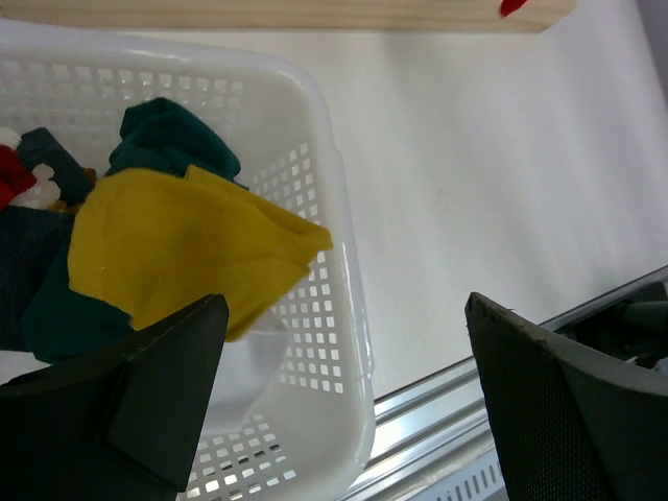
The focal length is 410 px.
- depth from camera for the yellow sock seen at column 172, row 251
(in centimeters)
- 17 cm
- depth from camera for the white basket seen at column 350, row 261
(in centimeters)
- 25 cm
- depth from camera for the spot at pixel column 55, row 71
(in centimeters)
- 21 cm
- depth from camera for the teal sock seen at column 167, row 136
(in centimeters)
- 25 cm
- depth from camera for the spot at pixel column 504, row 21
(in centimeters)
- 47 cm
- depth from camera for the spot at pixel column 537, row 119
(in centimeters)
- 50 cm
